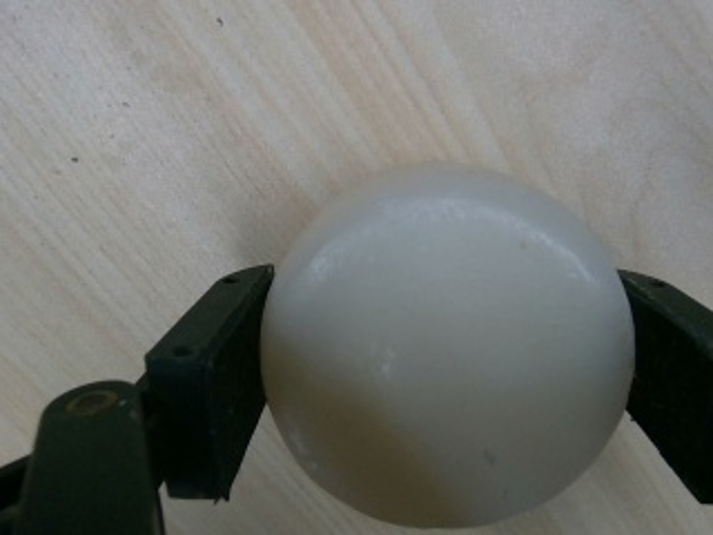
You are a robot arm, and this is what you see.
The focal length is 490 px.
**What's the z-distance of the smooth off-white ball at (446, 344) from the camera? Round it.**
8cm

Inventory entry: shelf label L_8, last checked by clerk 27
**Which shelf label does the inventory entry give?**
Shelf label L_8

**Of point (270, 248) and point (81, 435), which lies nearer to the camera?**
Point (81, 435)

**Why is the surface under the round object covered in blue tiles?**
It isn't blue tile; the surface is pale with a wood-grain look.

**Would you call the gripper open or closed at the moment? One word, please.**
Closed

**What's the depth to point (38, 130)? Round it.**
11cm

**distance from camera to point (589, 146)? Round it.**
10cm

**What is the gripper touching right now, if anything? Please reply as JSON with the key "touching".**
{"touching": "smooth, round off-white object"}

